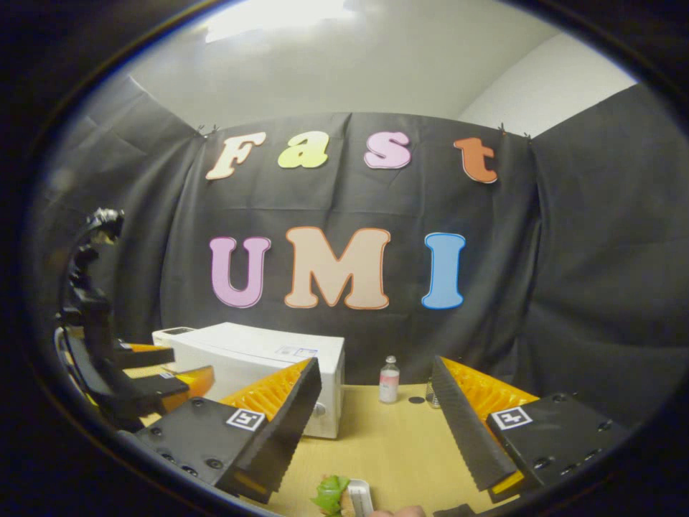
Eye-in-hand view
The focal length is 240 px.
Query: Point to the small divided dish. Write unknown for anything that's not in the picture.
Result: unknown
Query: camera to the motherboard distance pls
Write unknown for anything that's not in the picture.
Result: unknown
Query: What's the straight distance from the microwave located at (255, 355) over to point (512, 114)? Write unknown for anything that's not in the picture.
Result: Point (512, 114) lies at a distance from the microwave located at (255, 355) of about 79.8 inches.
